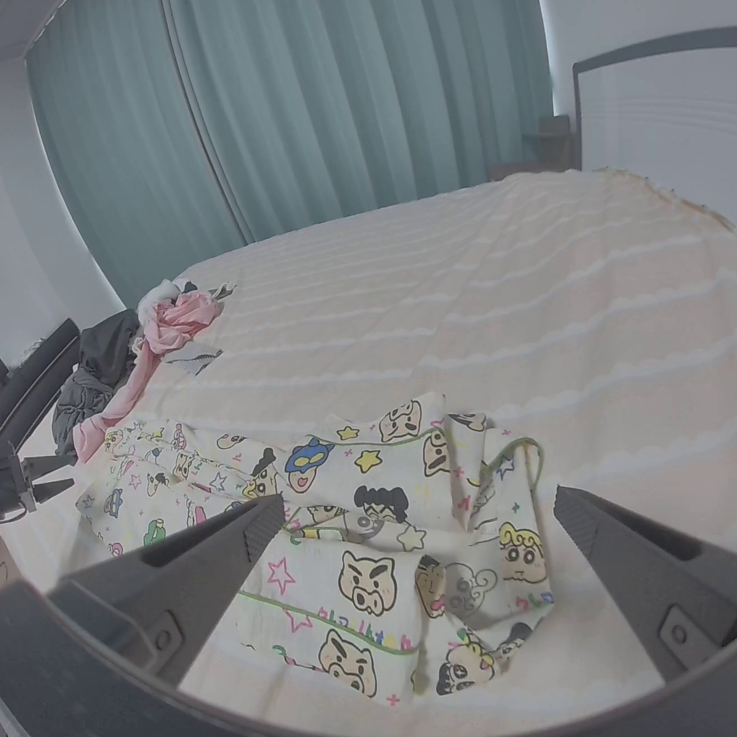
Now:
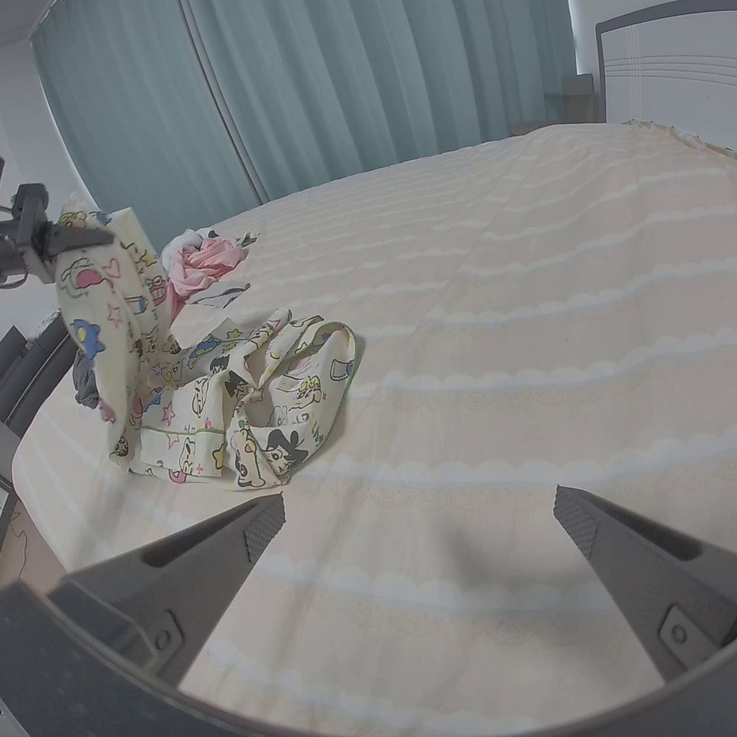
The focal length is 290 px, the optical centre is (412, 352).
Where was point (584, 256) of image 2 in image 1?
[545, 348]
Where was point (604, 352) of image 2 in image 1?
[552, 468]
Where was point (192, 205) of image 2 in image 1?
[175, 240]
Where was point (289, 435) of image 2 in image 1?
hidden
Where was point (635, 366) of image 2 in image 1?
[581, 486]
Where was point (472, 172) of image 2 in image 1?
[445, 227]
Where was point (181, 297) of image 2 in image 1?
[156, 355]
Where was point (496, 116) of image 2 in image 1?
[474, 157]
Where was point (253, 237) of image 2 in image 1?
[229, 289]
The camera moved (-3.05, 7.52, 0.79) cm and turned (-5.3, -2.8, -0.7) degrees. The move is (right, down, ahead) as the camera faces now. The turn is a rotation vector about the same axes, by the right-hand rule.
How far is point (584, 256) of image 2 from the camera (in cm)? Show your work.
Match in image 1: (545, 348)
Lens distortion: too large to triangulate
Estimated depth ~ 27.8 cm
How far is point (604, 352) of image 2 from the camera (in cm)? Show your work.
Match in image 1: (552, 468)
Lens distortion: too large to triangulate
Estimated depth ~ 20.7 cm
